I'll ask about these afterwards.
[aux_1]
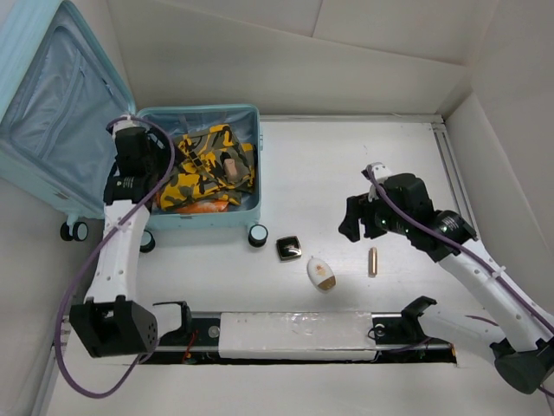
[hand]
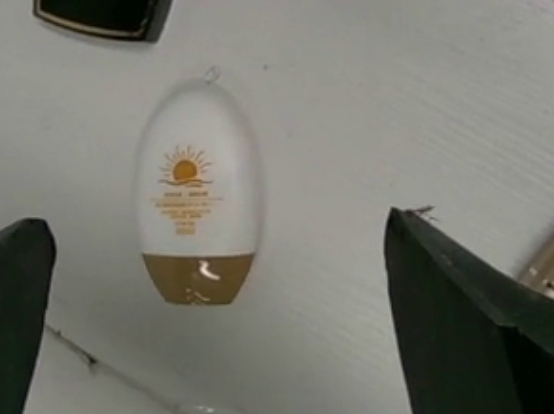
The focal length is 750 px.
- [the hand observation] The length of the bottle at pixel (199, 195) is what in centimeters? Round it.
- approx. 10 centimetres
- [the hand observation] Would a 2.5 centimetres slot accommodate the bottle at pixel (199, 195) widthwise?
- no
